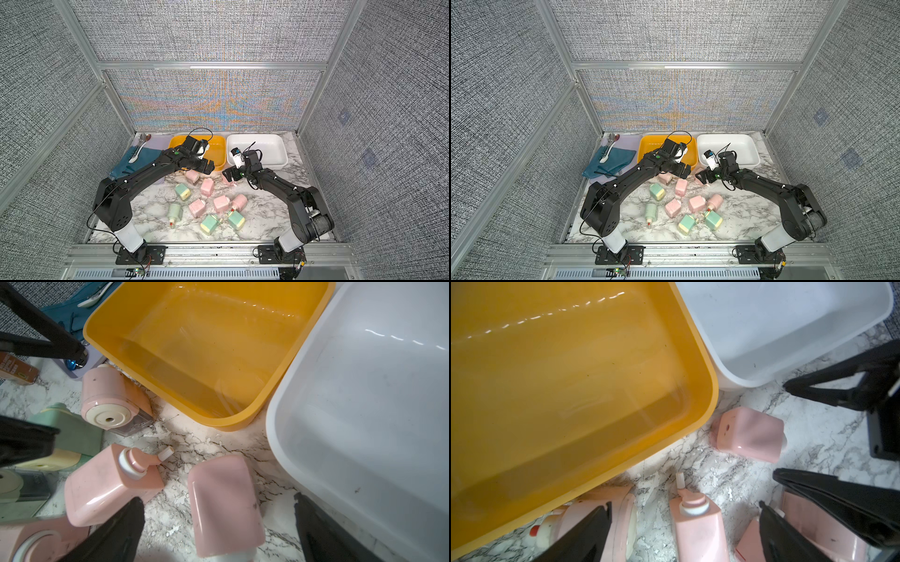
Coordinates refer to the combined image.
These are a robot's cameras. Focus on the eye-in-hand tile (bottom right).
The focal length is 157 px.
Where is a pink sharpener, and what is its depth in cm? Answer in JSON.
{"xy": [699, 529], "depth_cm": 15.6}
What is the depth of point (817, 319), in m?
0.31
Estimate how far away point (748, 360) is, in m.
0.28
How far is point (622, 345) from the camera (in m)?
0.24
